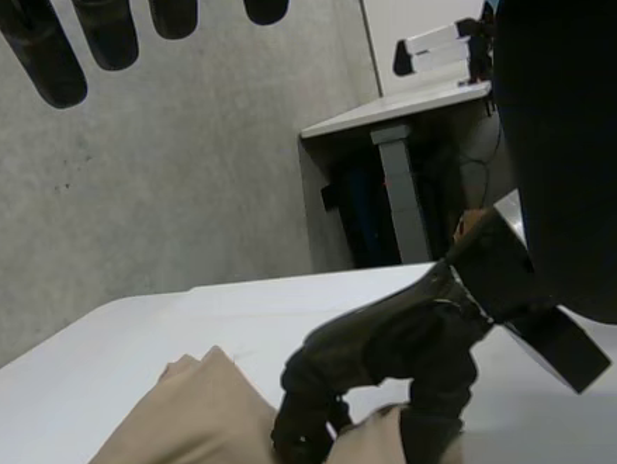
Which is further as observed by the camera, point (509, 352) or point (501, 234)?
point (509, 352)

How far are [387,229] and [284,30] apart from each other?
0.76 m

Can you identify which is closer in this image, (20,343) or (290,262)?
(20,343)

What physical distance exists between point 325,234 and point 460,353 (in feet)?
5.30

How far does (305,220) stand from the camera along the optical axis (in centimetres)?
175.6

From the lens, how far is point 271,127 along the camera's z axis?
160.5cm

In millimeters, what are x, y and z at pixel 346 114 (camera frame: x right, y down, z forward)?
(136, -426, 2011)

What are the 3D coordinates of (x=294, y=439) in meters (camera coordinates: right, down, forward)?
(-0.008, 0.121, 0.322)

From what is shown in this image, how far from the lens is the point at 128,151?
1037 mm

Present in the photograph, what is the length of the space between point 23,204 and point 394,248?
4.586 ft

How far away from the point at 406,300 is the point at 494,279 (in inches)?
1.75

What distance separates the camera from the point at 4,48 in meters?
0.81

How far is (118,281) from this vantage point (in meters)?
0.97

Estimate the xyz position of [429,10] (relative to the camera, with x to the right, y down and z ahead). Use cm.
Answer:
(53.2, -97.9, 245.8)

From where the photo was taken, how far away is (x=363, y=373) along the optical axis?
11.46 inches

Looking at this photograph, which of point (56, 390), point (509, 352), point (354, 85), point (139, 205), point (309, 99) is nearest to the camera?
point (509, 352)

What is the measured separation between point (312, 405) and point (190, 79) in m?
1.08

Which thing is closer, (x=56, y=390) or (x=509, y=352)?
(x=509, y=352)

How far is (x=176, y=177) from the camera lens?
116.2cm

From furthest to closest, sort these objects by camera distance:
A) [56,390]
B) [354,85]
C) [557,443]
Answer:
[354,85] > [56,390] > [557,443]

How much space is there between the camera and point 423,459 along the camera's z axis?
0.29 meters

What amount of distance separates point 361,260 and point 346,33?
3.254ft

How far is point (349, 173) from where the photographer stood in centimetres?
197.5
